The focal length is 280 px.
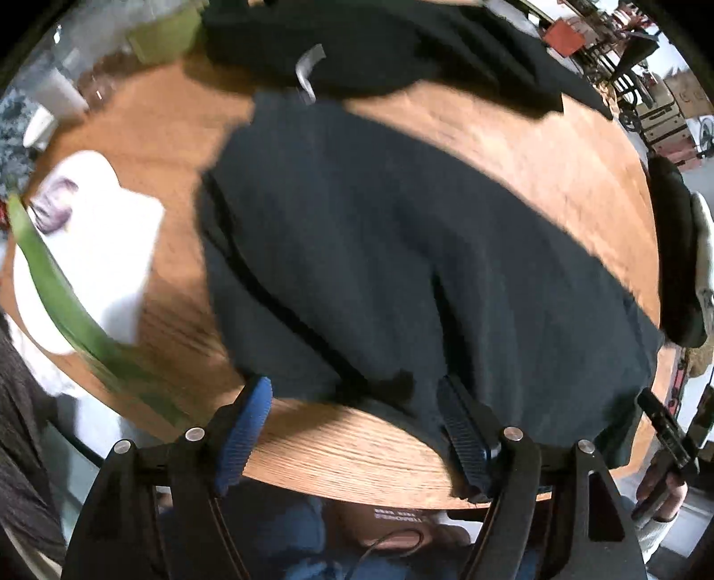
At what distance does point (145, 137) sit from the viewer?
14.1cm

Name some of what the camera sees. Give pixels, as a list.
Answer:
- pale green bin (164, 31)
- folded dark garment (379, 249)
- pale neck label (308, 67)
- folded white cloth (103, 232)
- round oak-grained table (512, 147)

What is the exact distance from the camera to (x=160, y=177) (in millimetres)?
148
